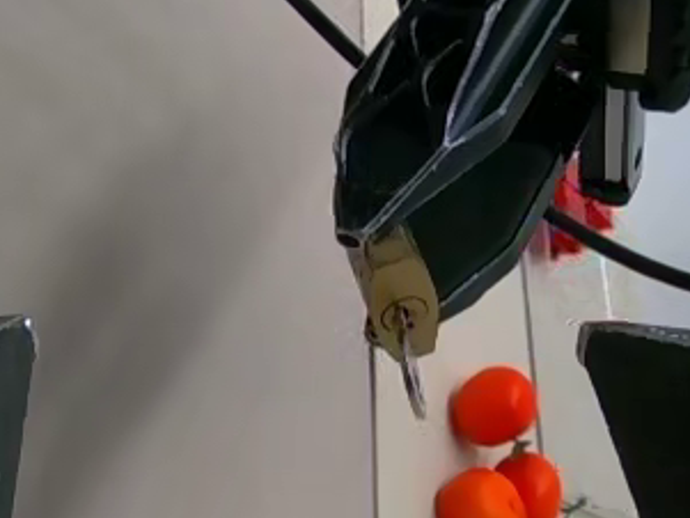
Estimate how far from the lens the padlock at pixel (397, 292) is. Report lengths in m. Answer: Roughly 0.131 m.
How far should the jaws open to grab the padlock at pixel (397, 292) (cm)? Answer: I'd say 1.0 cm.
